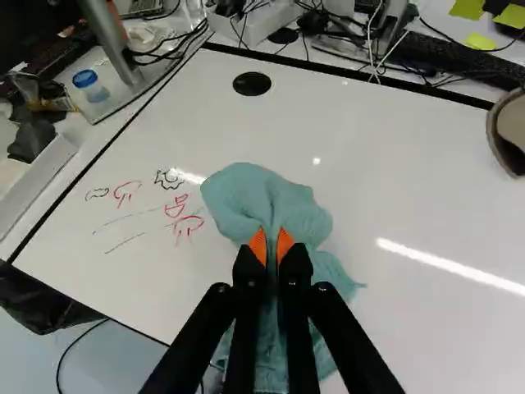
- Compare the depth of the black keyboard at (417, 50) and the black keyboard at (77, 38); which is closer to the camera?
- the black keyboard at (417, 50)
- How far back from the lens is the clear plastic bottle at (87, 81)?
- 19 in
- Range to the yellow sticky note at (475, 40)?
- 21 in
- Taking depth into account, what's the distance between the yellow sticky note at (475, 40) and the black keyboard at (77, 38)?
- 48 in
